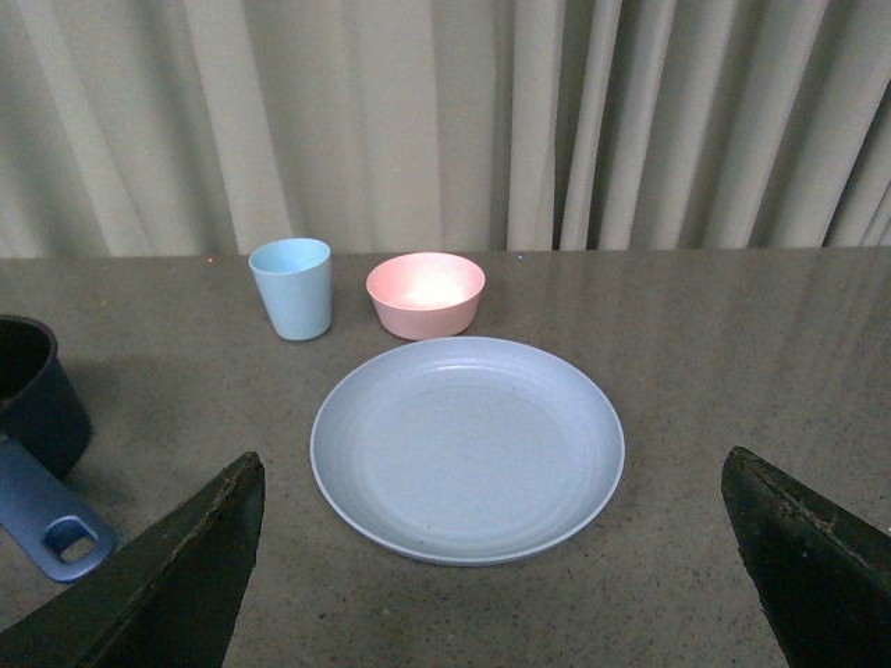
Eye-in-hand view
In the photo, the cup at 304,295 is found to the left of the gripper.
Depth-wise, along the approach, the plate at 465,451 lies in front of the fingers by 243 mm.
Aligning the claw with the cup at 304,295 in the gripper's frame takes 142 mm left and 154 mm down.
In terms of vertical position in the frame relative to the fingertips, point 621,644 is further down.
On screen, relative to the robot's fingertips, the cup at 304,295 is higher.
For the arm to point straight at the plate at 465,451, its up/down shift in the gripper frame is 211 mm down.
